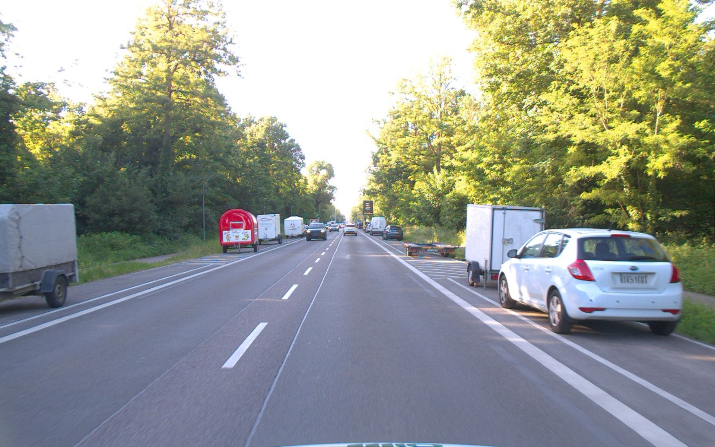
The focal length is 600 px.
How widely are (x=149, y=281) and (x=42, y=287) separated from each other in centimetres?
610

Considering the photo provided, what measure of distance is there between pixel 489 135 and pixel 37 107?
26.4m

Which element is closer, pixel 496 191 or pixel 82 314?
pixel 82 314

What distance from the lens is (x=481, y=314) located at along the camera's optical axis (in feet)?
34.6

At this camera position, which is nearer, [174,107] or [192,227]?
[174,107]

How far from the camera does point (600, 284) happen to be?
832 centimetres

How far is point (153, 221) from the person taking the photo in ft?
120

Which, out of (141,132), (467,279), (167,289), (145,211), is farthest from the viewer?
(141,132)

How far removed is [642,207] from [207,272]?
18.3 meters

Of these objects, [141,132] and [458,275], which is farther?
[141,132]

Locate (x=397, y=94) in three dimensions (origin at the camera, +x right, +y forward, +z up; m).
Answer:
(3.98, 69.65, 13.83)

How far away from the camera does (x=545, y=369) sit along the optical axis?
21.2 feet

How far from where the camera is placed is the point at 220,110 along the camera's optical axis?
4191 centimetres

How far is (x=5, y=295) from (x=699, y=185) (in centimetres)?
3018

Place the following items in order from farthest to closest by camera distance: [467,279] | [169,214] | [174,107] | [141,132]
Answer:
1. [141,132]
2. [169,214]
3. [174,107]
4. [467,279]

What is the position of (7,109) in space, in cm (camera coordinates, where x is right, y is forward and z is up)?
(-1454, 2458, 429)

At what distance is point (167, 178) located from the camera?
139ft

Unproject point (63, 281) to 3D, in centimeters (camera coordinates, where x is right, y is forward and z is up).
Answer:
(-611, 1226, -120)

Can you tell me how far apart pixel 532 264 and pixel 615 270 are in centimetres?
188

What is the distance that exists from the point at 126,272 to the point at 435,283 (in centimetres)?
1160

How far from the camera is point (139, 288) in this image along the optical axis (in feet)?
51.9

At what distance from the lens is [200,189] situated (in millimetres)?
51171

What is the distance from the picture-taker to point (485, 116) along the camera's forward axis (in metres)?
43.7
